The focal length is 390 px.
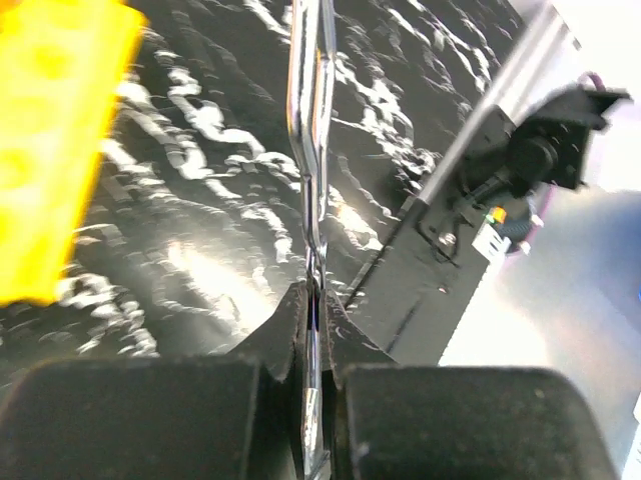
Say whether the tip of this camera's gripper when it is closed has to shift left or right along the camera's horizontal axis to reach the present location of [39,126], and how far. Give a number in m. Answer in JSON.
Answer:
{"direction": "left", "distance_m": 0.150}

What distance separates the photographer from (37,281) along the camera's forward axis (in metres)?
0.263

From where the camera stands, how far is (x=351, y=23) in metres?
0.404

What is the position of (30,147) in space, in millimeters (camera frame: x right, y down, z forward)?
(-154, -51, 205)

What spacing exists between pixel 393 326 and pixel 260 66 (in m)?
0.279

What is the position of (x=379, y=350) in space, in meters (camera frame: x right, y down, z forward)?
(0.013, 0.024, 0.088)

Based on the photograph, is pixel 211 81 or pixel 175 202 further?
pixel 211 81

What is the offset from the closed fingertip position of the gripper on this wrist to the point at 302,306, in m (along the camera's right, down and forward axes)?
(-0.004, 0.000, -0.032)

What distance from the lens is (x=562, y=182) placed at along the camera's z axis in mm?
330

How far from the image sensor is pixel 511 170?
0.354 m

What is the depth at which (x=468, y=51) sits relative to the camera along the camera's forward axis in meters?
0.472

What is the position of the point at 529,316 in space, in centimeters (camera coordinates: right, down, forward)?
(25.0, 8.8, 46.7)

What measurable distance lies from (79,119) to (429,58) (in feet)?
1.188

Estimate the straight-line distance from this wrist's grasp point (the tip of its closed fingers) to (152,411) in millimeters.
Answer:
119

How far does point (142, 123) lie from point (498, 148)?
329 mm

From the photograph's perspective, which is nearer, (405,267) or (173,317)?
(173,317)

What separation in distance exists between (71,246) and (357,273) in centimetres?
24.0

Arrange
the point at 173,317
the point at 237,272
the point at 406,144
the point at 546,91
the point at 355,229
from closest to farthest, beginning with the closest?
the point at 173,317 < the point at 237,272 < the point at 355,229 < the point at 406,144 < the point at 546,91

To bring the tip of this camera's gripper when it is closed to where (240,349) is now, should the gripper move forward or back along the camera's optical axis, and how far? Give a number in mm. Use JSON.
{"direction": "back", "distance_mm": 63}

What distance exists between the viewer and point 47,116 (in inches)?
8.24

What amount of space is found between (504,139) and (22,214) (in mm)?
473

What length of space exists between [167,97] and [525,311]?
0.448 metres

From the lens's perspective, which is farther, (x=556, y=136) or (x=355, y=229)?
(x=355, y=229)

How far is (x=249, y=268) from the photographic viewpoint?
33.8cm

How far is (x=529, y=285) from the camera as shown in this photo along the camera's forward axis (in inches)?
18.58

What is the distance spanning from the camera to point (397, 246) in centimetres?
39.9

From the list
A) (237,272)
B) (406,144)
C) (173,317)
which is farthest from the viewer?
(406,144)
